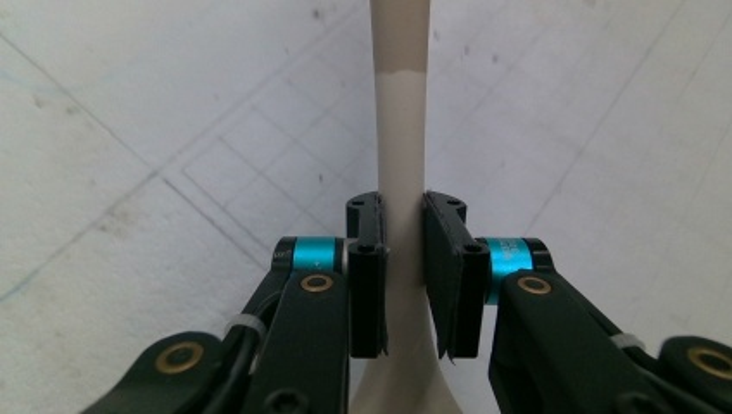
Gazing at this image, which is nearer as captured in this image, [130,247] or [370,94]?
[130,247]

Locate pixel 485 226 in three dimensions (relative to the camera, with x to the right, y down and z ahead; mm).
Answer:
(47, 8, 145)

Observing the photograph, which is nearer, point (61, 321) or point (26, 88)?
point (61, 321)

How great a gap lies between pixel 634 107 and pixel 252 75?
0.575ft

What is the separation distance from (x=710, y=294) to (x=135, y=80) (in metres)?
0.247

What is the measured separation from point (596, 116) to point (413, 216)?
12.9 cm

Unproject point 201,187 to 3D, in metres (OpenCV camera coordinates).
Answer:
(-0.063, -0.007, 0.143)

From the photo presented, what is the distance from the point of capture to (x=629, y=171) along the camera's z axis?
0.521 ft

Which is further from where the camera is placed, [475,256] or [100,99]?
[100,99]

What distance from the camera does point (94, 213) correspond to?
0.137m

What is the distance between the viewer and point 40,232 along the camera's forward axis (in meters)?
0.133

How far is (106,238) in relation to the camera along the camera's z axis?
0.134 metres

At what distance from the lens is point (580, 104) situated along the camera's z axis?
17.1cm

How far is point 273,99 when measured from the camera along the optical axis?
0.526 feet

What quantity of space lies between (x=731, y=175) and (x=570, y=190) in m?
0.075

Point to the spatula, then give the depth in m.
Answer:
(397, 130), 0.089 m

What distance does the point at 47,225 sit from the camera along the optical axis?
0.134 metres

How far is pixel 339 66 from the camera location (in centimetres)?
16.9
